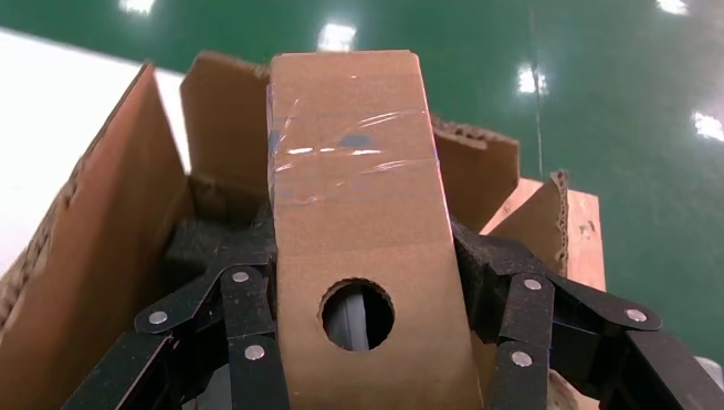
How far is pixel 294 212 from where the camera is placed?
0.135 m

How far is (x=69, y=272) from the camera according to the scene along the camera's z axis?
293mm

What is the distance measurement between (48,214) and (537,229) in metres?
0.323

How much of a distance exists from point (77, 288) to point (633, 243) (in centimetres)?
174.3

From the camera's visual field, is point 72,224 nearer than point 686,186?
Yes

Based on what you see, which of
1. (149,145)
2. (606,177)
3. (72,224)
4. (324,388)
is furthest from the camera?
(606,177)

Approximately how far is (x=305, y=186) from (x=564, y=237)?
0.762ft

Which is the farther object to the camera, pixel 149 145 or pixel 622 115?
pixel 622 115

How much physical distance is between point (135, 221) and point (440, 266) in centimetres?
31.1

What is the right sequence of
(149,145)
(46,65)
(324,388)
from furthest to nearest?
(46,65) → (149,145) → (324,388)

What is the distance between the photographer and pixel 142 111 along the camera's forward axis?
344mm

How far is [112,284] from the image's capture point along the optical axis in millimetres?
354

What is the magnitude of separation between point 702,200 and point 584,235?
622 mm

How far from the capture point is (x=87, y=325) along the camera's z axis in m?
0.330

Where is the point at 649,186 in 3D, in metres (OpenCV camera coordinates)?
(1.026, -0.067, 1.795)

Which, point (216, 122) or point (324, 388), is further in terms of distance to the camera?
point (216, 122)

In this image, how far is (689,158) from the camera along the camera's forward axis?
189.5 cm

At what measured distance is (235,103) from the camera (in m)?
0.378

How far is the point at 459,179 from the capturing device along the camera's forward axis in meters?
0.391

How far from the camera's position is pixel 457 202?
16.18 inches

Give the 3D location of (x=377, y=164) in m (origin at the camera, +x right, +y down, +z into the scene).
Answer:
(0.004, -0.012, 0.144)

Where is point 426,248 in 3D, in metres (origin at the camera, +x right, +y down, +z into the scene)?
(0.017, 0.012, 0.135)

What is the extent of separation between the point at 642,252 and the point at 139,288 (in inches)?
66.08
